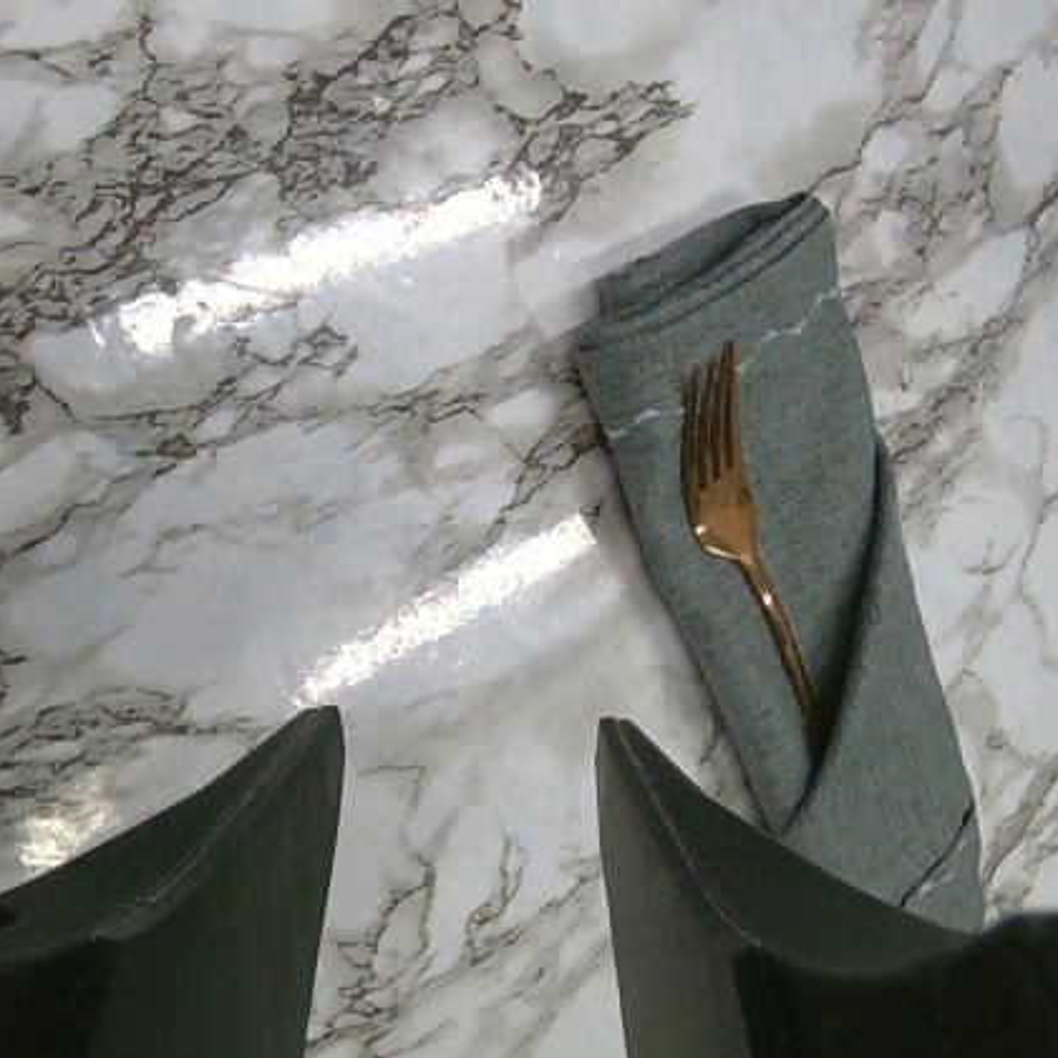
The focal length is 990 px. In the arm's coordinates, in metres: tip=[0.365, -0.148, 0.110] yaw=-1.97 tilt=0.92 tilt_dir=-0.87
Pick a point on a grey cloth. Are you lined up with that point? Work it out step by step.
Grey cloth: at (882, 812)
Going straight down, the gripper lands at: (272, 668)
Gap right in the picture ≈ 0.190 m
Gap up in the picture ≈ -0.058 m
Picture right, in the arm's axes = (cos(yaw), sin(yaw)) = (cos(-1.97), sin(-1.97)) = (-0.389, -0.921)
Picture up, in the arm's axes = (-sin(yaw), cos(yaw)) = (0.921, -0.389)
Move = gap right · picture right + gap up · picture up = 0.190 · (-0.389, -0.921) + (-0.058) · (0.921, -0.389) = (-0.127, -0.152) m
Target = tip + move = (0.365, -0.148) + (-0.127, -0.152) = (0.238, -0.300) m
Length of the move = √((-0.127)² + (-0.152)²) = 0.198 m
Lined up (within 0.02 m)? 0.198 ≥ 0.02, so no
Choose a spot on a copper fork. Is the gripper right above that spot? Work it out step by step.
Copper fork: at (719, 502)
Going straight down, the gripper lands at: (272, 668)
Gap right in the picture ≈ 0.122 m
Gap up in the picture ≈ 0.040 m
Picture right, in the arm's axes = (cos(yaw), sin(yaw)) = (cos(-1.97), sin(-1.97)) = (-0.389, -0.921)
Picture up, in the arm's axes = (-sin(yaw), cos(yaw)) = (0.921, -0.389)
Move = gap right · picture right + gap up · picture up = 0.122 · (-0.389, -0.921) + 0.040 · (0.921, -0.389) = (-0.011, -0.128) m
Target = tip + move = (0.365, -0.148) + (-0.011, -0.128) = (0.354, -0.276) m
Length of the move = √((-0.011)² + (-0.128)²) = 0.128 m
Lined up (within 0.02 m)? 0.128 ≥ 0.02, so no
